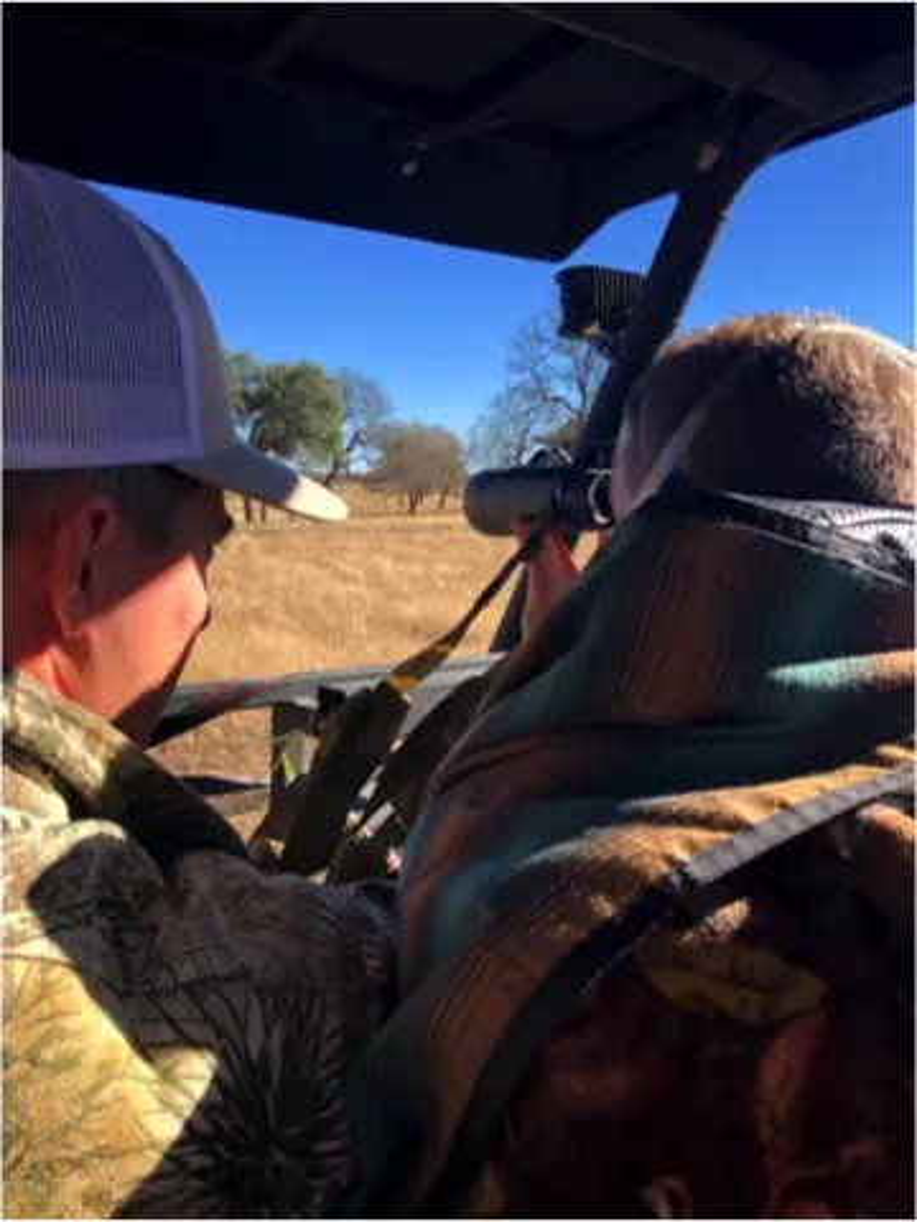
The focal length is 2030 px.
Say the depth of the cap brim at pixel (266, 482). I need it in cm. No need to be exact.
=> ~97 cm.
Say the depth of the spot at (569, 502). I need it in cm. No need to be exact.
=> ~119 cm.
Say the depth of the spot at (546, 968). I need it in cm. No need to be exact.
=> ~73 cm.
